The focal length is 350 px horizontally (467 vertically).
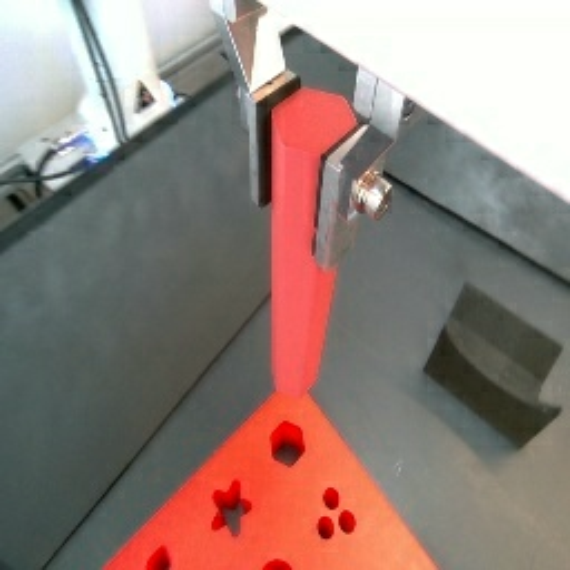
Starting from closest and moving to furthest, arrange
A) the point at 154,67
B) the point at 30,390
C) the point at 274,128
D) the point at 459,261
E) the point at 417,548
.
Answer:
1. the point at 274,128
2. the point at 417,548
3. the point at 30,390
4. the point at 459,261
5. the point at 154,67

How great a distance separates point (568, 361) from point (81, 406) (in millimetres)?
589

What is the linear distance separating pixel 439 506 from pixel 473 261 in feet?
0.944

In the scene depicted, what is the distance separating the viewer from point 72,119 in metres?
0.742

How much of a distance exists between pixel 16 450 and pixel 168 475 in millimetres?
146

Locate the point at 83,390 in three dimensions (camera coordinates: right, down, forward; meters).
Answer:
(-0.206, 0.082, 0.367)

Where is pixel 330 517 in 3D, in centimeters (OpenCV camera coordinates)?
(4.8, 15.9, 32.0)

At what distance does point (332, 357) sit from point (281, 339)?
26.9 centimetres

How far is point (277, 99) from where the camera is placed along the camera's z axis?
131 millimetres

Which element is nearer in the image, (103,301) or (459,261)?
(103,301)

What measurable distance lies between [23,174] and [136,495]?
1.950 ft

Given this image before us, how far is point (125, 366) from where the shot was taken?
0.391 m

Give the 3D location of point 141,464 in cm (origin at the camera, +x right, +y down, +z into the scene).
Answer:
(-15.7, 15.2, 39.7)

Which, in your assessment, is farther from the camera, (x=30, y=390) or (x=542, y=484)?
(x=542, y=484)

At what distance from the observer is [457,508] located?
0.367m

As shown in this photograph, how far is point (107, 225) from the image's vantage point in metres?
0.384

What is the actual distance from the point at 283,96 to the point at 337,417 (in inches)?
13.32

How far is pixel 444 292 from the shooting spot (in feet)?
1.645

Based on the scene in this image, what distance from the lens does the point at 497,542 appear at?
351 millimetres

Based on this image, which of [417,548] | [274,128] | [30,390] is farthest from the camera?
[30,390]

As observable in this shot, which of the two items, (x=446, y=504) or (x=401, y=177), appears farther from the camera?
(x=401, y=177)

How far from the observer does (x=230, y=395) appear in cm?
43.4

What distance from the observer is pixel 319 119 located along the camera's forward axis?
13.1 centimetres
